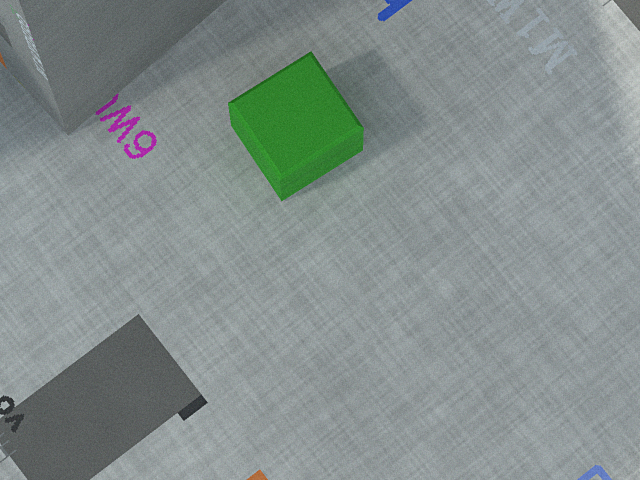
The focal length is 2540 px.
<question>What distance is there between the surface at (605,26) and the block @ (296,126) (cm)? Just the number.</question>
<answer>11.9</answer>
<question>What's the distance to the block @ (296,126) from the camera position (cm)? Just the number.</question>
<answer>83.6</answer>
<question>What is the depth value of the surface at (113,196) (cm)? Just the number.</question>
<answer>86.2</answer>
<question>what is distance of the surface at (230,101) to the camera
I need it in cm. Just the number.</question>
<answer>84.0</answer>
<question>The surface at (519,181): more than 50 cm from the lens or not?</question>
<answer>Yes.</answer>
<question>Depth estimate for the surface at (4,237), please. I need it in cm. Just the number.</question>
<answer>85.8</answer>
<question>From the camera, how far is the surface at (339,122) (cm)? Just the number.</question>
<answer>83.6</answer>
